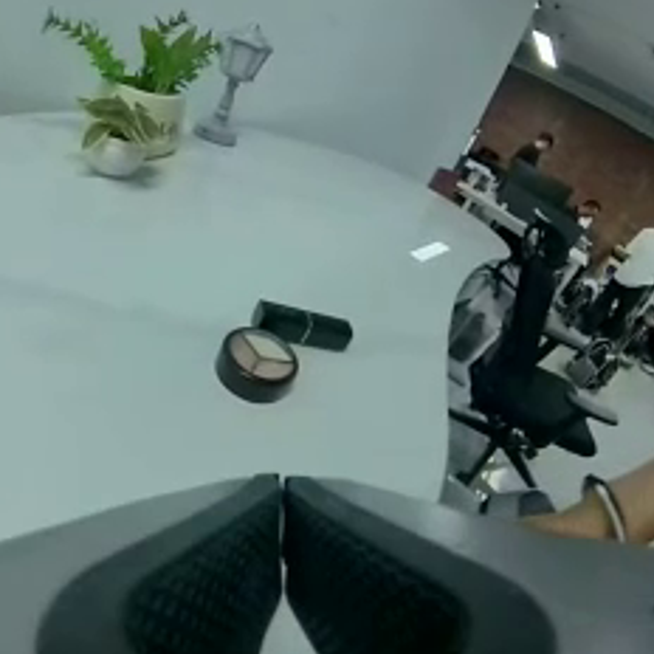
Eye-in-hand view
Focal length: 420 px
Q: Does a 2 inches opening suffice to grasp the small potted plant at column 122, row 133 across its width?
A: Nope.
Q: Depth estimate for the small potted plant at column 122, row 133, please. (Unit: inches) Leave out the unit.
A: 15.6
